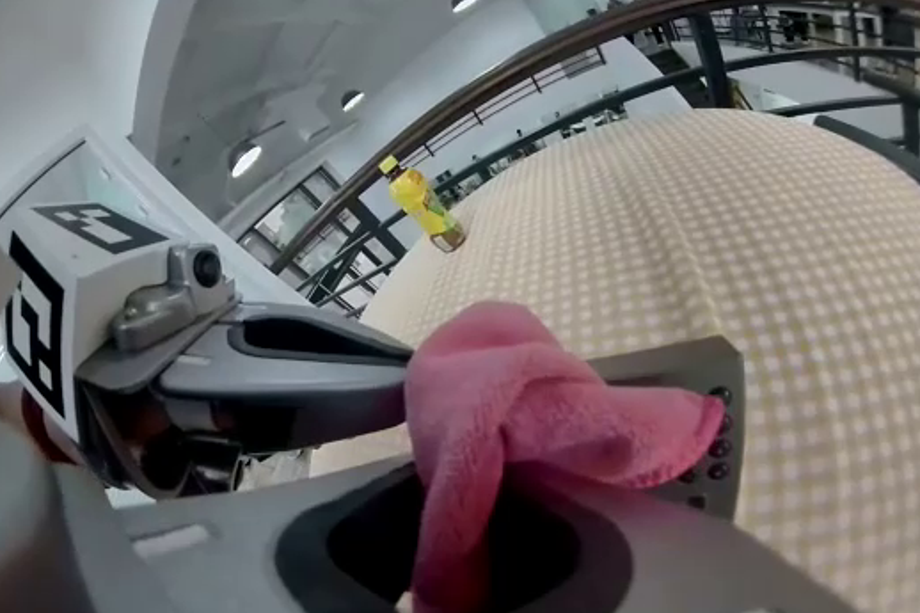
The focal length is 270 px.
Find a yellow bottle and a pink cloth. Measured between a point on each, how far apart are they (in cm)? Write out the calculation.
Yellow bottle: pixel (411, 189), depth ≈ 45.4 cm
Pink cloth: pixel (528, 409), depth ≈ 8.0 cm
Offset across the image ≈ 28.9 cm
Depth offset = 45.4 − 8.0 = 37.4 cm
Total distance = √(offset across the image² + depth offset²) = √(28.9² + 37.4²) = 47.3 cm
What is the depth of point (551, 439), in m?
0.078
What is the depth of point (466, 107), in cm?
69.3
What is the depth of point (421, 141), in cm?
81.0
